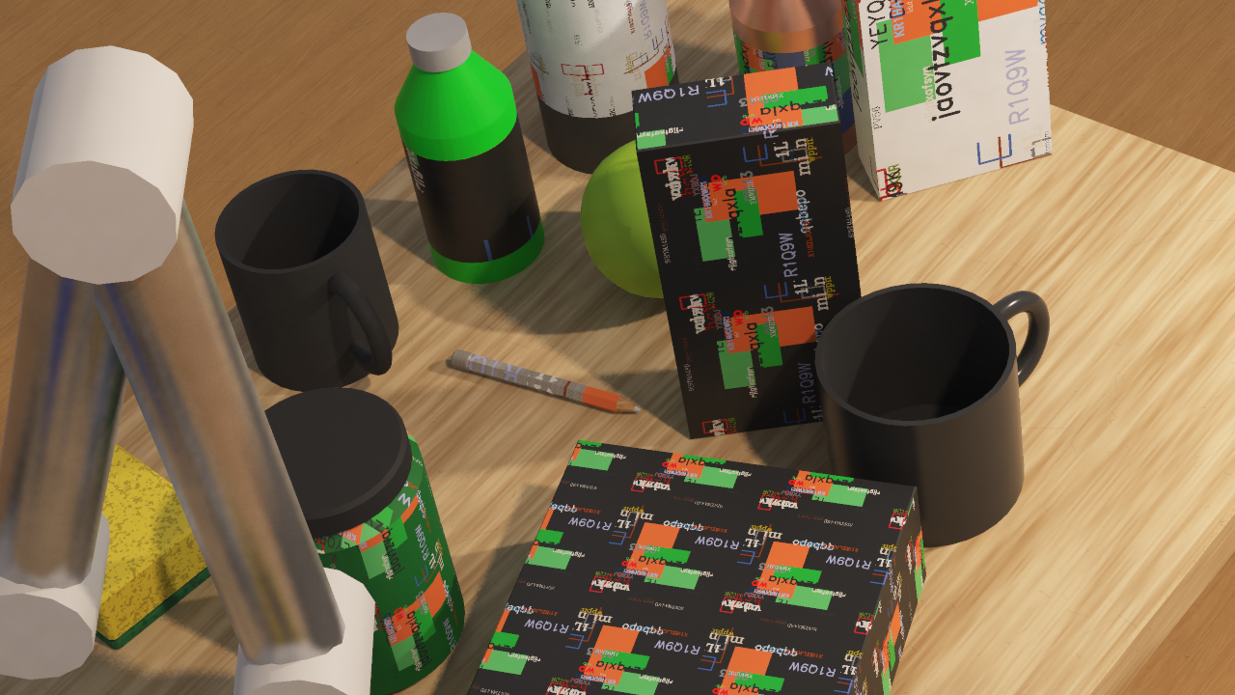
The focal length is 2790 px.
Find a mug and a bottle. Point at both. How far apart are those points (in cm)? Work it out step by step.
Mug: at (318, 299), depth ≈ 135.6 cm
Bottle: at (466, 156), depth ≈ 137.6 cm
Difference in the image plane ≈ 10.0 cm
Depth difference = 137.6 - 135.6 = 2.0 cm
Distance = √(difference in the image plane² + depth difference²) = √(10.0² + 2.0²) = 10.2 cm
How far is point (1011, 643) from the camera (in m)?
1.221
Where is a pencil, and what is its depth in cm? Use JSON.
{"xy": [541, 382], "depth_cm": 136.7}
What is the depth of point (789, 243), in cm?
125.0
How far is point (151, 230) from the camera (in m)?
0.920
